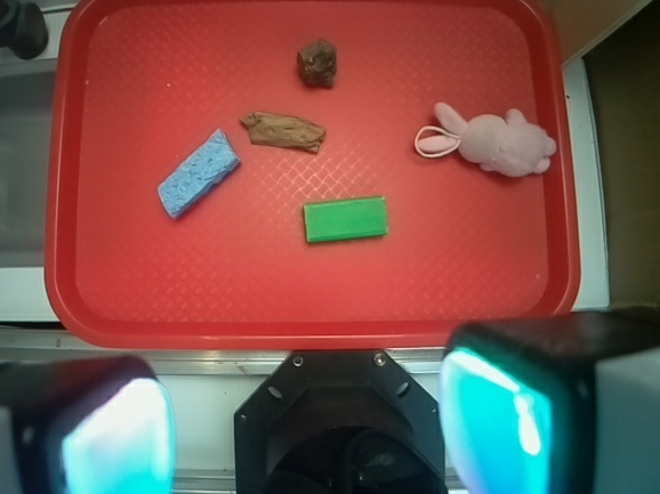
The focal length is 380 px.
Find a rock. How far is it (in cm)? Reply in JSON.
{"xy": [316, 64], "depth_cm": 28.5}
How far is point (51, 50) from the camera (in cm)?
30.8
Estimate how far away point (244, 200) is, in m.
0.295
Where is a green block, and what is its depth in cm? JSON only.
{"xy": [345, 219], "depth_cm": 28.6}
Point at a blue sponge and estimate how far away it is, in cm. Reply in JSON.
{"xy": [196, 175], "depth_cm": 28.4}
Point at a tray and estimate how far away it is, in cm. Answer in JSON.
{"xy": [110, 288], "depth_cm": 28.8}
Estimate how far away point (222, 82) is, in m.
0.301
